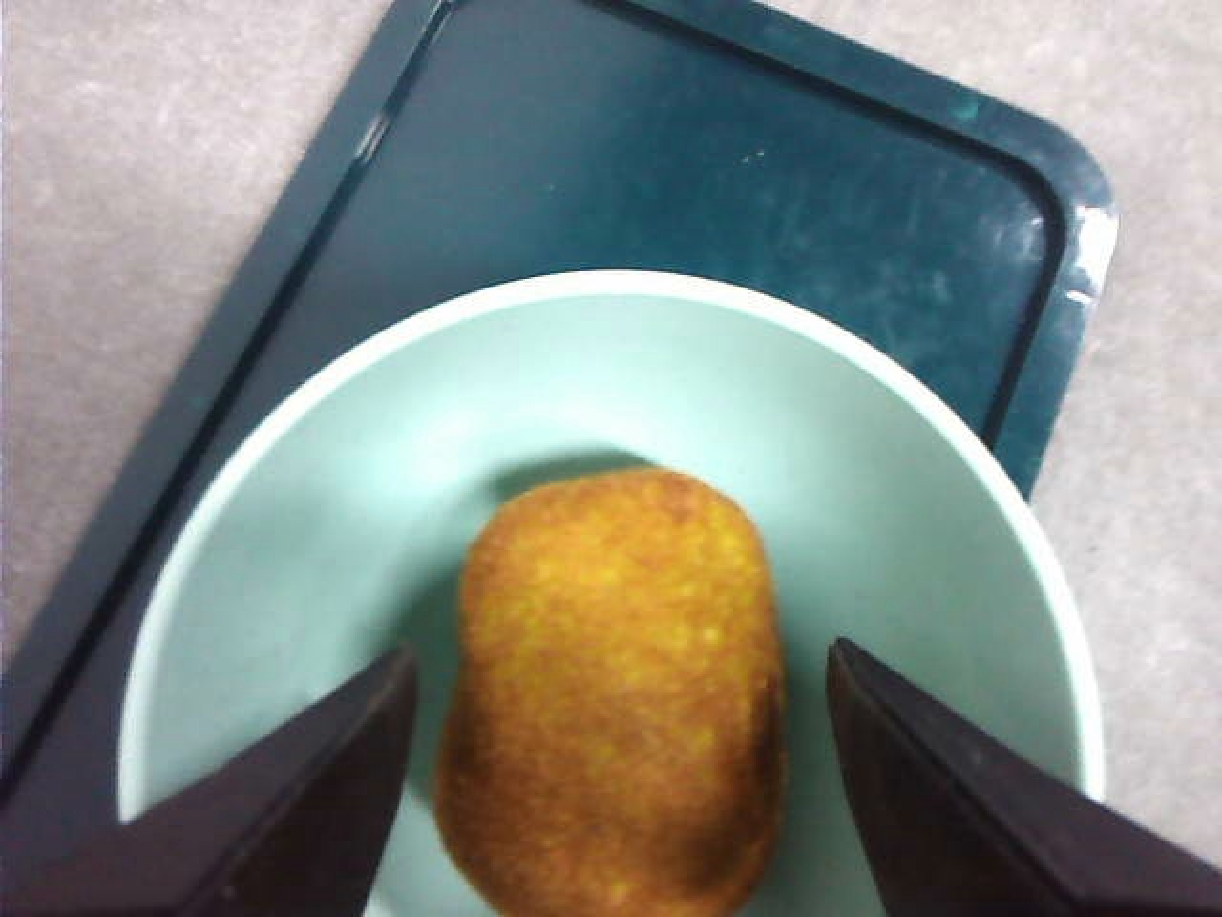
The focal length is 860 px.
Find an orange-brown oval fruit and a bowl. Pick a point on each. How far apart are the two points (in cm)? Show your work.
Orange-brown oval fruit: pixel (617, 690), depth ≈ 11.9 cm
Bowl: pixel (919, 535), depth ≈ 12.9 cm
Gap across the image ≈ 4.9 cm
Depth gap = 12.9 − 11.9 = 1.0 cm
Straight-line distance = √(gap across the image² + depth gap²) = √(4.9² + 1.0²) = 5.0 cm
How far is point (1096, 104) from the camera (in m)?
0.200
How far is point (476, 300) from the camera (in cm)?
12.5
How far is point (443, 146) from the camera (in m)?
0.191
